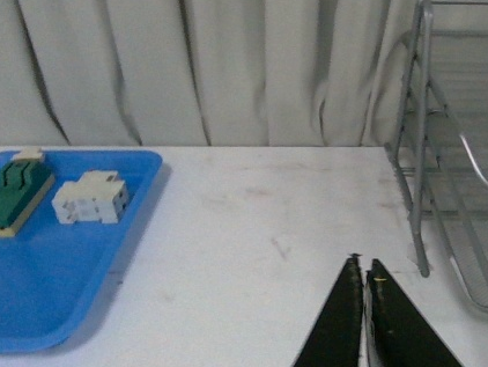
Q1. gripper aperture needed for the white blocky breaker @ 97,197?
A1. About 8.4 cm

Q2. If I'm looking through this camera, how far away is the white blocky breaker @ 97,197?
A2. About 55.5 cm

